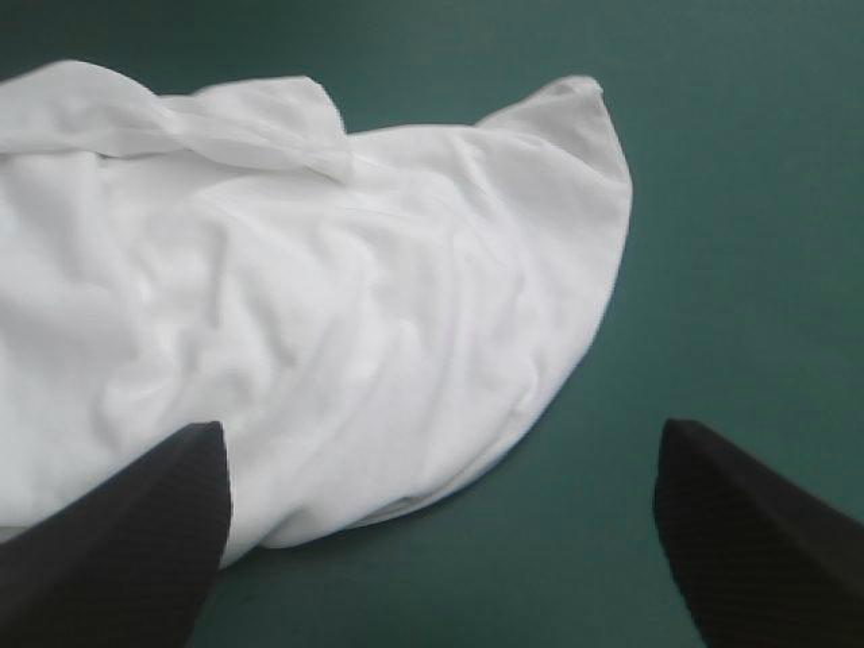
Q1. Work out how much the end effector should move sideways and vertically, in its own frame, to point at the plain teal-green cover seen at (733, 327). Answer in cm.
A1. The gripper should go 15.0 cm right and 6.2 cm down.

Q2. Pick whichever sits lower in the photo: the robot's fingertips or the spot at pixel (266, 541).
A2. In the photo, the spot at pixel (266, 541) appears lower than the robot's fingertips.

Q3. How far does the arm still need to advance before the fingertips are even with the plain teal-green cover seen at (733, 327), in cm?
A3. Something like 20.7 cm.

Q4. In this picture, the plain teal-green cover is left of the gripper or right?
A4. Looks like right.

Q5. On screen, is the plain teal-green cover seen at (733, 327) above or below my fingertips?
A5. The plain teal-green cover seen at (733, 327) appears above the fingertips in the photo.

